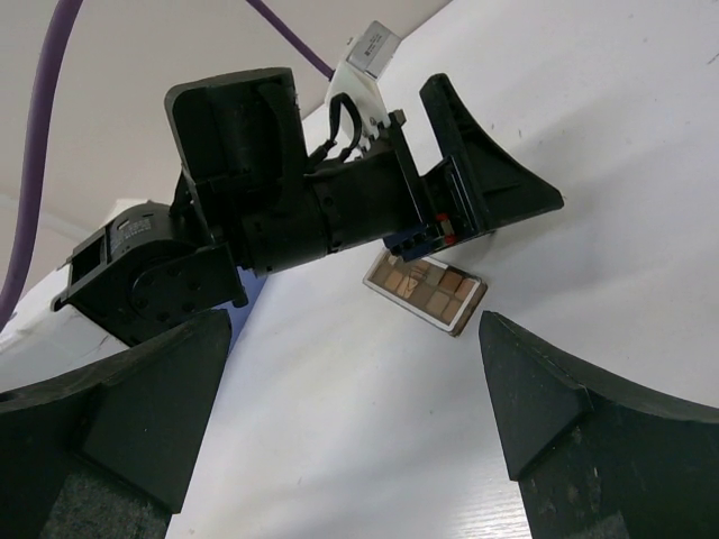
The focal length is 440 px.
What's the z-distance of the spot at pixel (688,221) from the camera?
Its depth is about 28.1 cm.
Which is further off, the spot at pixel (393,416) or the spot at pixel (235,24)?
The spot at pixel (235,24) lies farther out.
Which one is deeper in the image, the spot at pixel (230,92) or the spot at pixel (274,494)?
I'd go with the spot at pixel (274,494).
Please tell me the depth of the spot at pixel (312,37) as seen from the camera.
It's roughly 67.4 cm from the lens.
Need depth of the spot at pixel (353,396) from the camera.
The depth is 39.7 cm.
